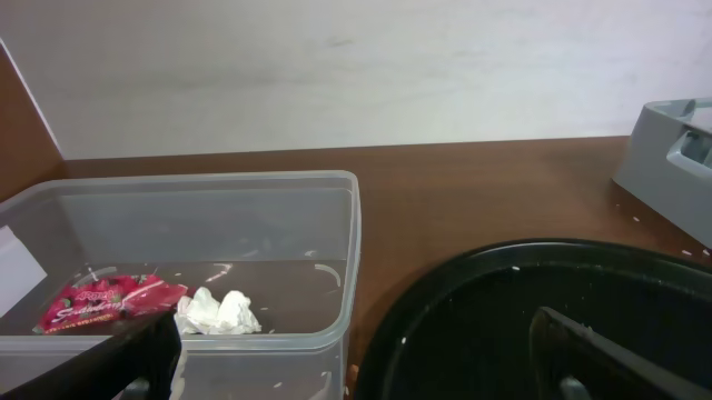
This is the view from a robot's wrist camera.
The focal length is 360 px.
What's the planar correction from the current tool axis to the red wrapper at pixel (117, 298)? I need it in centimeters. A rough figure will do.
Left: 22 centimeters and down: 15 centimeters.
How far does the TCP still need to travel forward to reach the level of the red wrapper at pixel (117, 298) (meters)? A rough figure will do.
Approximately 0.18 meters.
